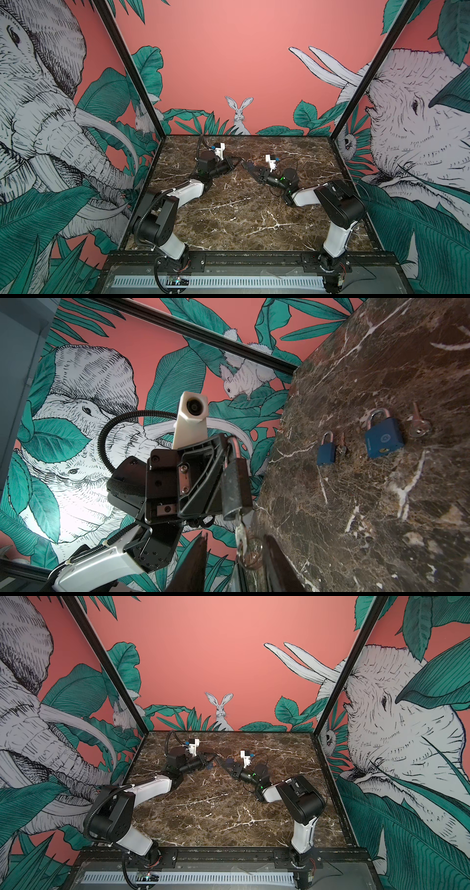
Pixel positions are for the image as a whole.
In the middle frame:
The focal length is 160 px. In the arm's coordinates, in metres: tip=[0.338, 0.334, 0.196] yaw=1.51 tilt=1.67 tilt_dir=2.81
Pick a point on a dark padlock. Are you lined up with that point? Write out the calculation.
Dark padlock: at (235, 481)
Going straight down, the gripper lands at: (238, 547)
Offset right in the picture: about 0.032 m
Offset up in the picture: about 0.005 m
Picture right, in the arm's axes = (cos(yaw), sin(yaw)) = (cos(1.51), sin(1.51)) = (0.061, 0.998)
Picture up, in the arm's axes = (-sin(yaw), cos(yaw)) = (-0.998, 0.061)
Move = offset right * picture right + offset up * picture up = 0.032 * (0.061, 0.998) + 0.005 * (-0.998, 0.061) = (-0.003, 0.032) m
Target = tip + move = (0.338, 0.334) + (-0.003, 0.032) = (0.335, 0.366) m
Length of the move = sqrt((-0.003)^2 + 0.032^2) = 0.032 m
Lined up (within 0.02 m)? 0.032 >= 0.02, so no
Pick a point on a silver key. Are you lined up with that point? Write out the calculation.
Silver key: at (240, 533)
Going straight down, the gripper lands at: (238, 547)
Offset right in the picture: about 0.009 m
Offset up in the picture: about -0.002 m
Picture right, in the arm's axes = (cos(yaw), sin(yaw)) = (cos(1.51), sin(1.51)) = (0.061, 0.998)
Picture up, in the arm's axes = (-sin(yaw), cos(yaw)) = (-0.998, 0.061)
Move = offset right * picture right + offset up * picture up = 0.009 * (0.061, 0.998) + (-0.002) * (-0.998, 0.061) = (0.003, 0.009) m
Target = tip + move = (0.338, 0.334) + (0.003, 0.009) = (0.341, 0.343) m
Length of the move = sqrt(0.003^2 + 0.009^2) = 0.009 m
Lined up (within 0.02 m)? 0.009 < 0.02, so yes
